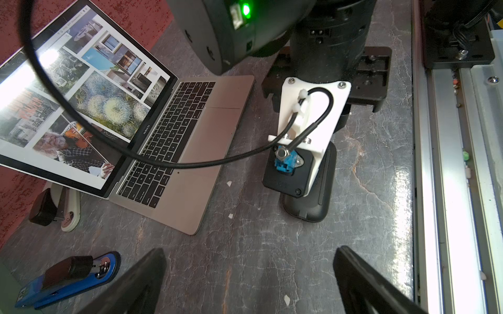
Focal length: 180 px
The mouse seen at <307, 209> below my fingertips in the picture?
No.

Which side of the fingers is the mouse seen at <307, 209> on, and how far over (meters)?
Roughly 0.067 meters right for the mouse seen at <307, 209>.

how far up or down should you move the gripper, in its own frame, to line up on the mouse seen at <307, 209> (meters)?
The up/down move of the end effector in its own frame that lines it up with the mouse seen at <307, 209> is 0.057 meters down.

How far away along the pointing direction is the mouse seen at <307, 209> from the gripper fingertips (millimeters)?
94 millimeters more.

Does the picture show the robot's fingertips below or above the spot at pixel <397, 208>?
In the picture, the robot's fingertips are below the spot at pixel <397, 208>.

